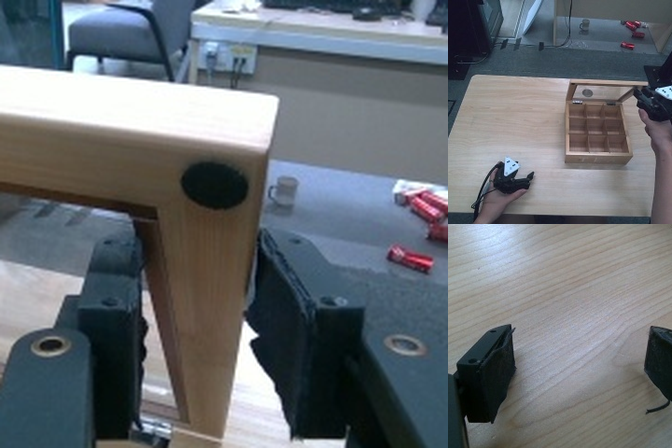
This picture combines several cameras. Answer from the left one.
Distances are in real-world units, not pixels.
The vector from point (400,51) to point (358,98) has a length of 0.16 m.
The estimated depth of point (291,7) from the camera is 1.60 m.
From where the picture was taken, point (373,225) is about 1.99 m away.
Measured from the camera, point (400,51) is 1.38 m away.
